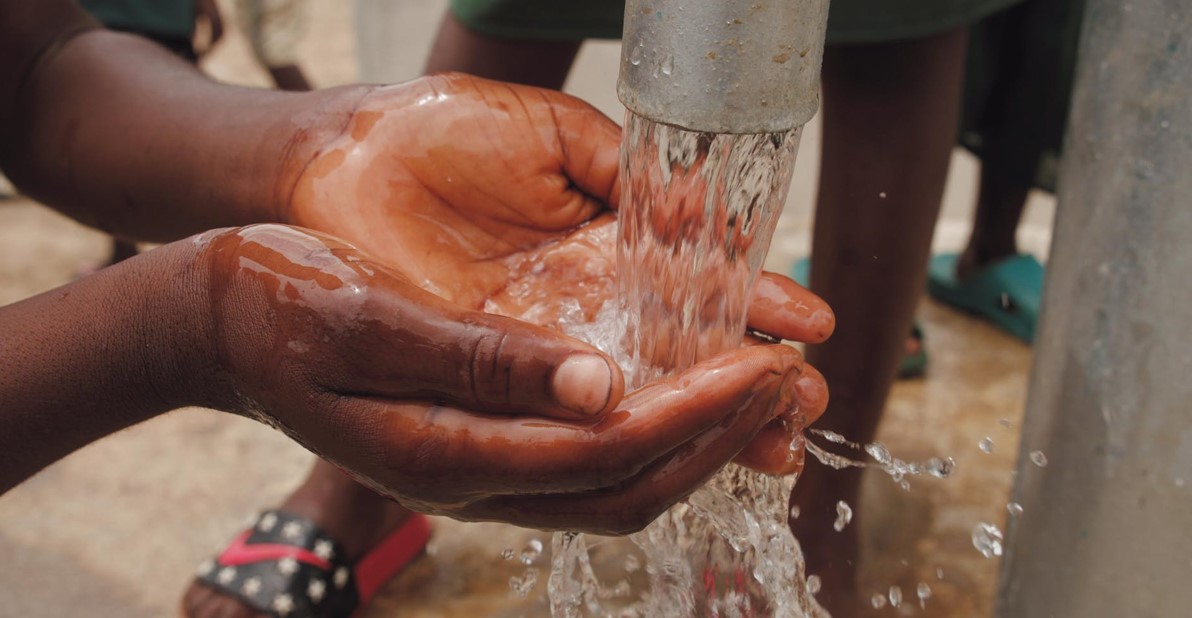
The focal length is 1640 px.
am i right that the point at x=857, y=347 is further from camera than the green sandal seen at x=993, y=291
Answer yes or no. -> no
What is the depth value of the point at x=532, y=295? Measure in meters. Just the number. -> 0.951
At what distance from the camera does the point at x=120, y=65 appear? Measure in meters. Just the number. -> 1.100
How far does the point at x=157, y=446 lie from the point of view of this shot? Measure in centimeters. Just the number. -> 143.9
